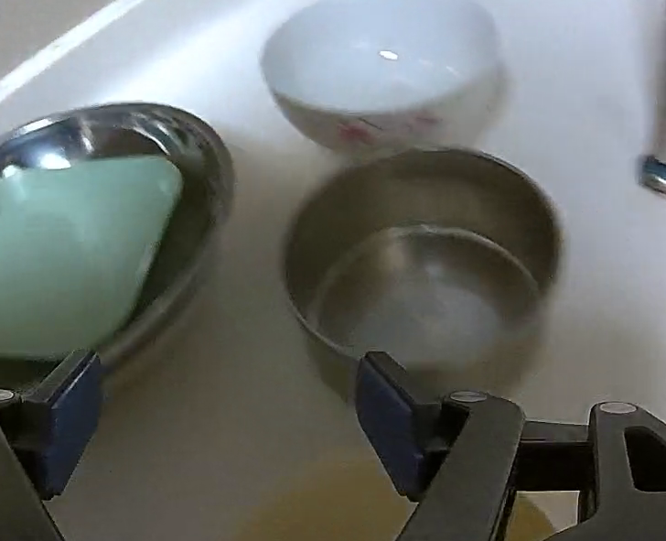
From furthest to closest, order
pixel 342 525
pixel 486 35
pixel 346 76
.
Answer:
pixel 346 76, pixel 486 35, pixel 342 525

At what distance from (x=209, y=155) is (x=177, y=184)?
3.0 cm

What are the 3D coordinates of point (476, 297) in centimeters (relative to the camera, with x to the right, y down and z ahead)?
(6.4, 1.2, 30.6)

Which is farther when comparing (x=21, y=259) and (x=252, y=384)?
(x=21, y=259)

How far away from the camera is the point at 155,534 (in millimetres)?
253

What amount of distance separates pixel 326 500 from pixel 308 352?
2.77 inches

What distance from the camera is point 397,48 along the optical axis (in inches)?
14.85

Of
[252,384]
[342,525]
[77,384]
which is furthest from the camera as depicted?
[252,384]

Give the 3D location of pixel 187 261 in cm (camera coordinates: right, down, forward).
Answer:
(-6.4, -0.4, 30.1)

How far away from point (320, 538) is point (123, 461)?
0.10 metres

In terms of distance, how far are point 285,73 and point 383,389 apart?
26.6 cm

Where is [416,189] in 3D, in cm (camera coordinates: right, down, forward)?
(3.9, -3.6, 31.5)

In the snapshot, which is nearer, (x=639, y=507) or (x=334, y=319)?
(x=639, y=507)

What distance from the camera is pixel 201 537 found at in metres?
0.25

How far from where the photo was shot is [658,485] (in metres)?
0.08

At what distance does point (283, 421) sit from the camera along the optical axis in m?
0.28

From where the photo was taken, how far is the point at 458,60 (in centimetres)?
35.2

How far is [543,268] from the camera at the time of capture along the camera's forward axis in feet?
0.90

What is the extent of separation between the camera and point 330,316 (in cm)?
30.9

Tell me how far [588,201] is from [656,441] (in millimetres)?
266

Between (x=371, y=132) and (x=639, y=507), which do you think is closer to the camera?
(x=639, y=507)

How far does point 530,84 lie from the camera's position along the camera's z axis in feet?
1.31

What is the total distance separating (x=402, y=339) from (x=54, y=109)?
11.28 inches
